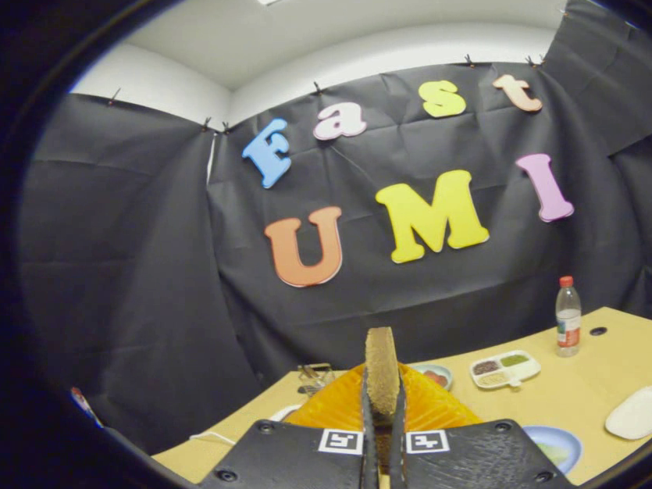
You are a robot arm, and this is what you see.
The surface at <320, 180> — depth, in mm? ~995 mm.
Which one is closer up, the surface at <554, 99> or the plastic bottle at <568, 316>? The plastic bottle at <568, 316>.
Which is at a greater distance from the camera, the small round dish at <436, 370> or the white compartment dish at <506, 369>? The small round dish.
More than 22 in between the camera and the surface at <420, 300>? Yes.
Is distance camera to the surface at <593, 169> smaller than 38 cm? No.
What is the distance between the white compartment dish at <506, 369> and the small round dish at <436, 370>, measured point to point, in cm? ~19.0 cm.
